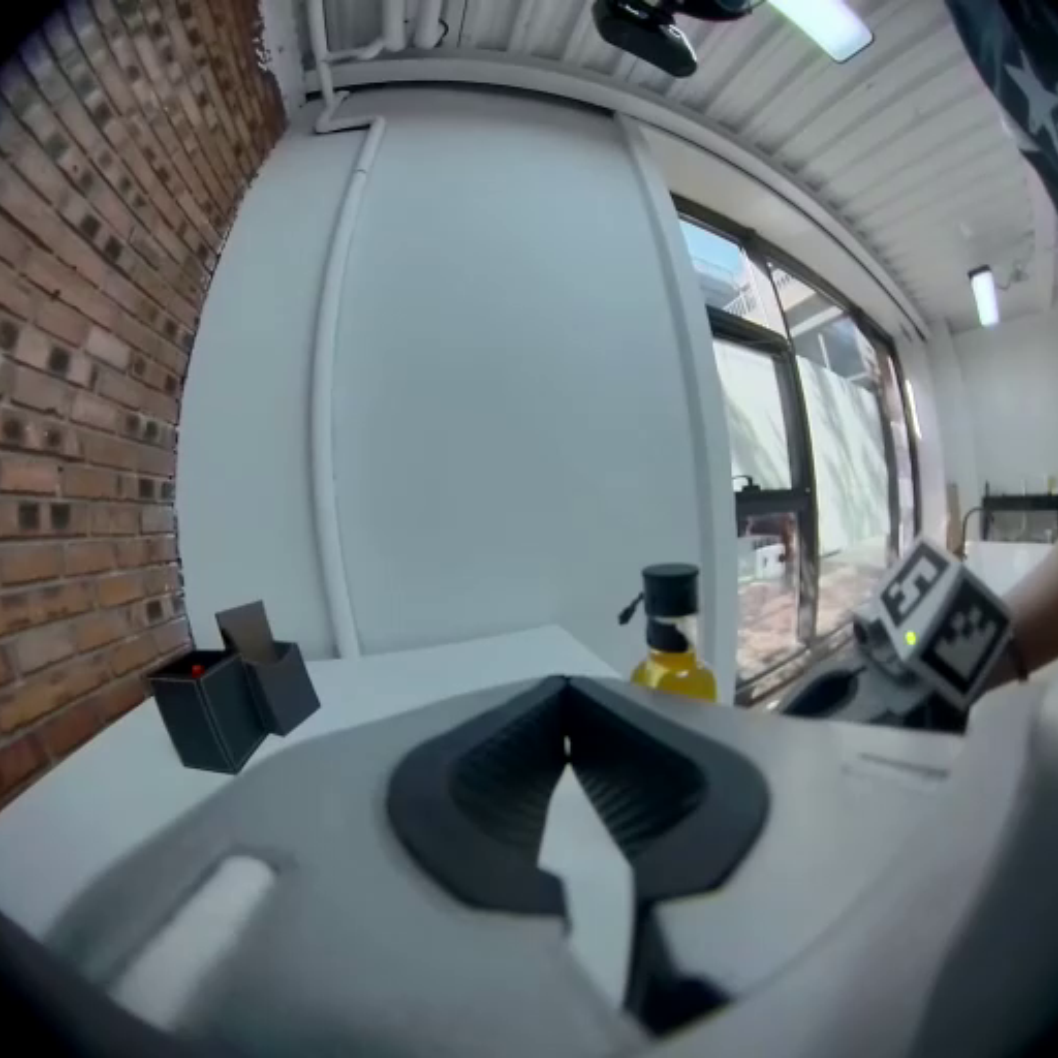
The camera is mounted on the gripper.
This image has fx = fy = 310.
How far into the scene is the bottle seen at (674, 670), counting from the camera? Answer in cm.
15.9 centimetres.
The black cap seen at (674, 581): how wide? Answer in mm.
28 millimetres.
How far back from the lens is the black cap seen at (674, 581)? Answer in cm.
15.6 centimetres.
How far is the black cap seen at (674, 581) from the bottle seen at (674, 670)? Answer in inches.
2.1 inches.
